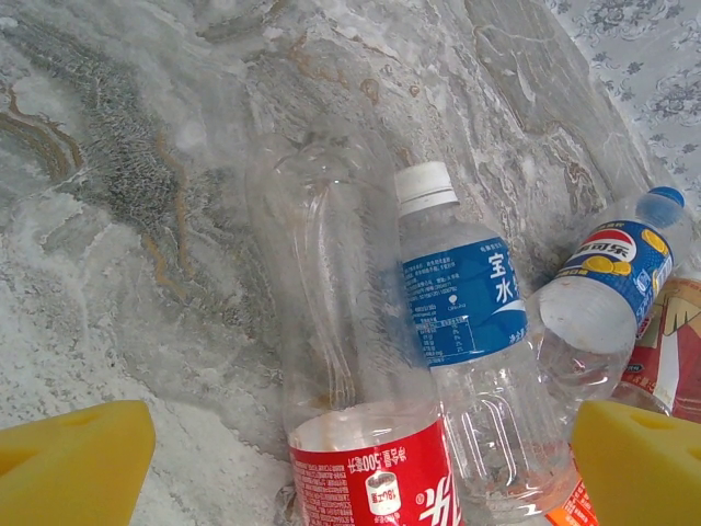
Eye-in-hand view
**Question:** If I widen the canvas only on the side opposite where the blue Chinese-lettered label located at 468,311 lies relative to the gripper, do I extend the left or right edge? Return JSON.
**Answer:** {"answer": "left"}

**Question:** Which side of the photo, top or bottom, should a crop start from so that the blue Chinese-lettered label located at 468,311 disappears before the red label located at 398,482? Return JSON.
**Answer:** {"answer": "top"}

